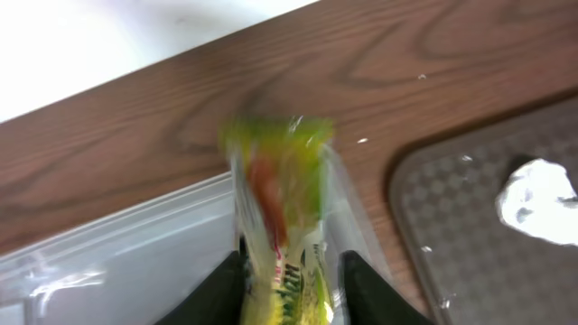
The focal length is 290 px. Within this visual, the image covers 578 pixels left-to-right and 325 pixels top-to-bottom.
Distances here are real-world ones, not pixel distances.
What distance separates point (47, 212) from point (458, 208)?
1.359 ft

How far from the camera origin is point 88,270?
28.5 centimetres

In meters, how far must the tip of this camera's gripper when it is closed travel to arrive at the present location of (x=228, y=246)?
0.199

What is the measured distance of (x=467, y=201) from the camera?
0.274 m

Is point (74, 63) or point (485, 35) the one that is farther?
point (485, 35)

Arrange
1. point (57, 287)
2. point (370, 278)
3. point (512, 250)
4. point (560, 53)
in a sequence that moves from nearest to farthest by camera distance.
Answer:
point (370, 278) < point (512, 250) < point (57, 287) < point (560, 53)

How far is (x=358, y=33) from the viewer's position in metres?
0.329

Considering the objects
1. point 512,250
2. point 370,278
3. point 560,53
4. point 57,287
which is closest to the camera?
point 370,278

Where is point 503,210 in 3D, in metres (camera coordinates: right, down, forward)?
(0.196, 0.044, 0.269)

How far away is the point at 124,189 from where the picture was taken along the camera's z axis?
30.5 centimetres

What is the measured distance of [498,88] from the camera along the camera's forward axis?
0.301 m

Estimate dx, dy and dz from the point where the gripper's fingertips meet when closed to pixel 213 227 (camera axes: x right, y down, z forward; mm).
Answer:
(-74, 29, 190)

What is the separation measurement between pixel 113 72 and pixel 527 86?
44.3 cm

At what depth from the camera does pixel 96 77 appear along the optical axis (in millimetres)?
323

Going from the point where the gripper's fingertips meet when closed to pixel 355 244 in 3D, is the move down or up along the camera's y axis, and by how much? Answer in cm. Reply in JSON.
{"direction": "down", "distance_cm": 4.2}

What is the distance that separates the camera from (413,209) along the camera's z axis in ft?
0.906

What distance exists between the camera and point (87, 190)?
0.308m

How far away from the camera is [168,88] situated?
13.04 inches

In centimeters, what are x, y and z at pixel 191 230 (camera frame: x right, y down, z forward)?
(-9.7, 6.6, 28.6)

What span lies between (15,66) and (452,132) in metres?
0.425

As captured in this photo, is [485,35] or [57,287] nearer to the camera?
[57,287]

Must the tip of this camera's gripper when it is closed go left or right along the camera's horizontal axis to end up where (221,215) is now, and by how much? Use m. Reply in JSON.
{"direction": "left", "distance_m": 0.067}

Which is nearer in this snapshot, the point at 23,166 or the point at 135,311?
the point at 135,311

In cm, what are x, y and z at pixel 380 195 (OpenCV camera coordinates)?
(8.6, 3.1, 28.3)

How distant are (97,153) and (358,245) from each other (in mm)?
292

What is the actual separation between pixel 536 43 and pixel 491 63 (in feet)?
0.177

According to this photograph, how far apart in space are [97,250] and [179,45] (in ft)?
0.755
